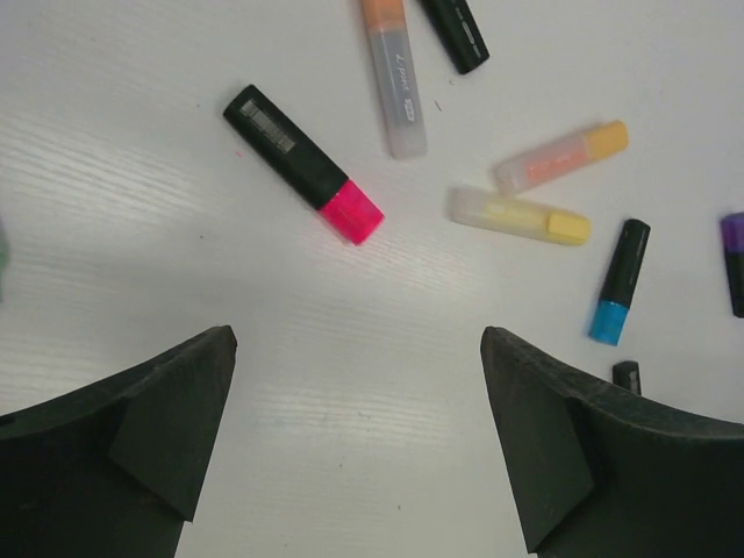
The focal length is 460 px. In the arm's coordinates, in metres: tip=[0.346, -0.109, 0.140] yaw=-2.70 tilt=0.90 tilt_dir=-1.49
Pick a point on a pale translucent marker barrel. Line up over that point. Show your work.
Pale translucent marker barrel: at (386, 28)
Spot straight below the gripper: (276, 299)
Offset right in the image ≈ 0.061 m
Offset up in the image ≈ 0.156 m
Image right, in the arm's axes = (cos(yaw), sin(yaw)) = (cos(-2.70), sin(-2.70)) = (-0.904, -0.427)
Image up, in the arm's axes = (-sin(yaw), cos(yaw)) = (0.427, -0.904)
Move = offset right * image right + offset up * image up = 0.061 * (-0.904, -0.427) + 0.156 * (0.427, -0.904) = (0.011, -0.167) m
Target = tip + move = (0.346, -0.109) + (0.011, -0.167) = (0.357, -0.276) m
Distance to move = sqrt(0.011^2 + (-0.167)^2) = 0.167 m
Lined up before the move (within 0.02 m)? 0.167 >= 0.02, so no
